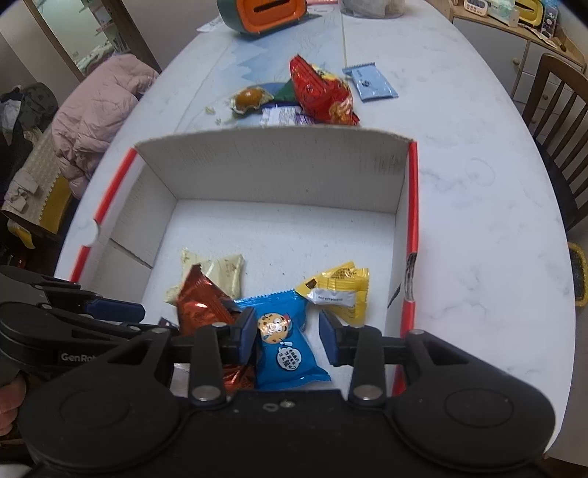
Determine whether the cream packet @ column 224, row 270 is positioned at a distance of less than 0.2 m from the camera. No
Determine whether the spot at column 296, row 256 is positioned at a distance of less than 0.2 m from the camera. No
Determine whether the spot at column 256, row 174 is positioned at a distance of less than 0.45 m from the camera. Yes
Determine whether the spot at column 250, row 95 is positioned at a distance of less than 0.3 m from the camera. No
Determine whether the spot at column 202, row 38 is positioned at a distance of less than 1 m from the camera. Yes
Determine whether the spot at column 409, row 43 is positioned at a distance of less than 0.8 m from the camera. Yes
